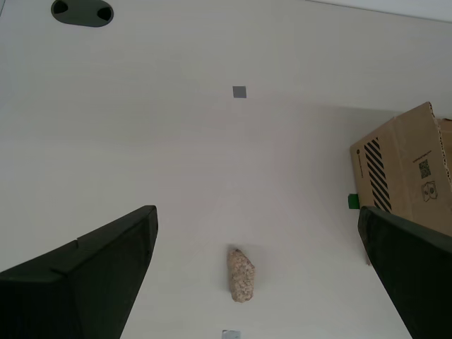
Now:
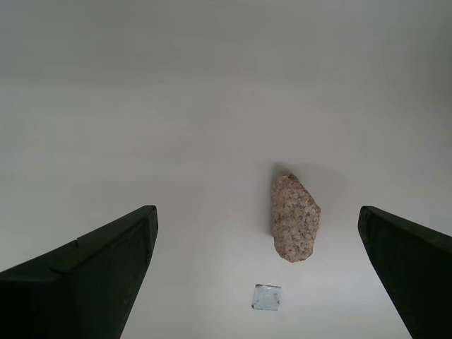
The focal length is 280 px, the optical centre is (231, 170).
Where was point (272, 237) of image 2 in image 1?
[229, 293]
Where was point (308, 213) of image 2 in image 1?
[247, 269]
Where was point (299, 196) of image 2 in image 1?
[241, 260]
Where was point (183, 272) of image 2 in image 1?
[173, 322]
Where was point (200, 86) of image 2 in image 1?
[183, 202]
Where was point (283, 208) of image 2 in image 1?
[234, 269]
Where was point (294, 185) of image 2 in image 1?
[239, 254]
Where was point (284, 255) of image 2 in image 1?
[236, 299]
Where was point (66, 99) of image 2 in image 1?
[109, 213]
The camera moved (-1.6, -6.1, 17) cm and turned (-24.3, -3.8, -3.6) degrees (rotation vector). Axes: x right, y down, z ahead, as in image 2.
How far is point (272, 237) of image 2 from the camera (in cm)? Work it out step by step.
Same point in image 1: (229, 293)
Lens distortion: small
Without the rotation = (229, 293) rotated by (24.3, 3.8, 3.6) degrees = (244, 167)
Disparity in y = 167 - 237 = -70 px
Pixels from centre = 167 - 170 = -3 px
Depth = (focal length * move down - pixels from centre * move ahead) / disparity = (280 * (-6.1) - (-3) * 17) / (-70) = (-1708 - (-51)) / (-70) = -1657 / (-70) = 23.7 cm
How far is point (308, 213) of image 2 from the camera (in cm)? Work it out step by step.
Same point in image 1: (247, 269)
Lens distortion: small
Without the rotation = (247, 269) rotated by (24.3, 3.8, 3.6) degrees = (262, 148)
Disparity in y = 148 - 213 = -65 px
Pixels from centre = 148 - 170 = -22 px
Depth = (focal length * move down - pixels from centre * move ahead) / disparity = (280 * (-6.1) - (-22) * 17) / (-65) = (-1708 - (-374)) / (-65) = -1334 / (-65) = 20.5 cm
